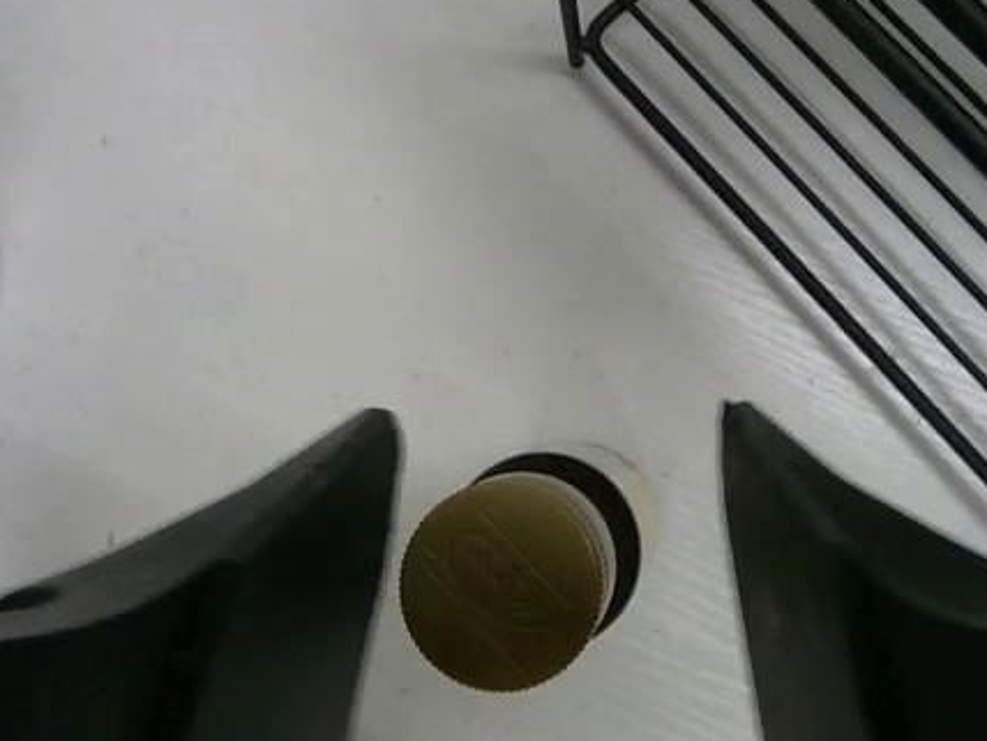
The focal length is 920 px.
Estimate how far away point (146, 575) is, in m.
0.081
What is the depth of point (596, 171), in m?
0.288
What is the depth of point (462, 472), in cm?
27.5
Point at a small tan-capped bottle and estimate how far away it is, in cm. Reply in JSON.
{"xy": [522, 566], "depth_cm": 11.9}
